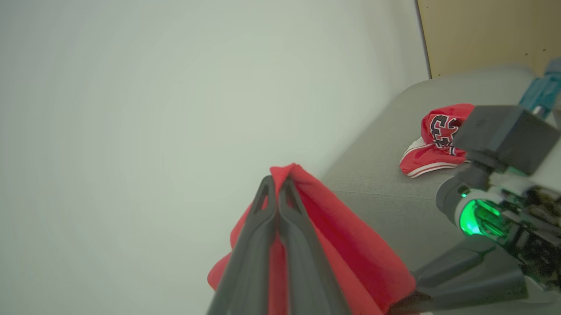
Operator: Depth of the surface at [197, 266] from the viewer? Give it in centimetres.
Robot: about 51.9cm
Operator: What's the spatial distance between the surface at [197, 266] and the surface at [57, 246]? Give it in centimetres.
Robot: about 27.7cm
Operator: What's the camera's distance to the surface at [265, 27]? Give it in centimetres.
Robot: about 62.9cm
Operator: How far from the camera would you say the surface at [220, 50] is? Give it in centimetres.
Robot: about 54.6cm
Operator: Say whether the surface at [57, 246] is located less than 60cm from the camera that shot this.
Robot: yes
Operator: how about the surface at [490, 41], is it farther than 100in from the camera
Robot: no
